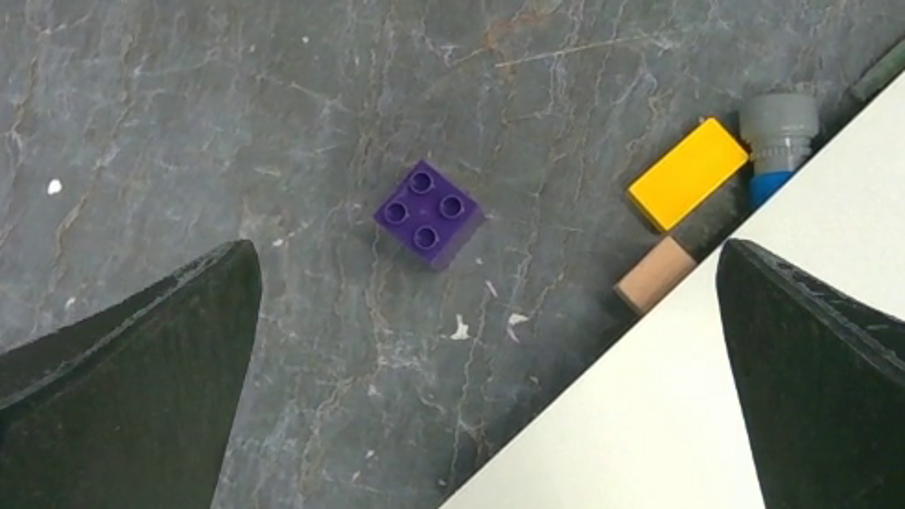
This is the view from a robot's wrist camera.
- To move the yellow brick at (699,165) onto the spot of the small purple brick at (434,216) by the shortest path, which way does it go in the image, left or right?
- left
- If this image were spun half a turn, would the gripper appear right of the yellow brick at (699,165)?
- yes
